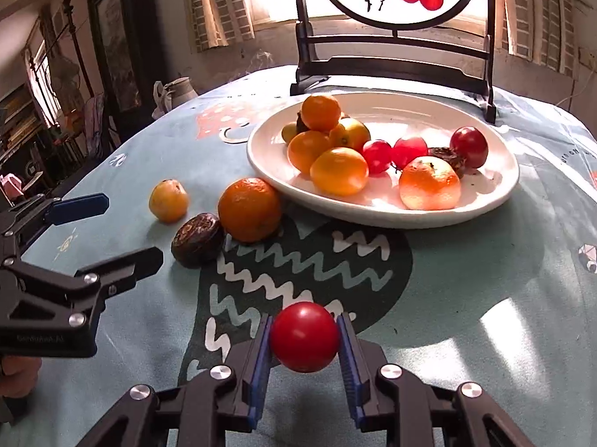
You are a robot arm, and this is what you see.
The red cherry tomato near 305,335: how wide? Answer in a sentence.

A grasp on the red cherry tomato near 305,335 requires a jaw opening of about 2.8 cm.

In this picture, how far from the camera is the red cherry tomato near 305,335? Answer in a sentence.

The depth of the red cherry tomato near 305,335 is 10.1 cm.

Please report the distance between the lens and the white plate. Answer in a sentence.

Measured from the camera, the white plate is 30.1 cm away.

Give me the depth of the dimpled orange tangerine near 339,172. Answer in a sentence.

The camera is separated from the dimpled orange tangerine near 339,172 by 18.2 cm.

What is the distance between the white plate near 391,116 and the red cherry tomato near 305,335, measured point to point? Answer in a sentence.

The white plate near 391,116 and the red cherry tomato near 305,335 sit about 30.6 cm from each other.

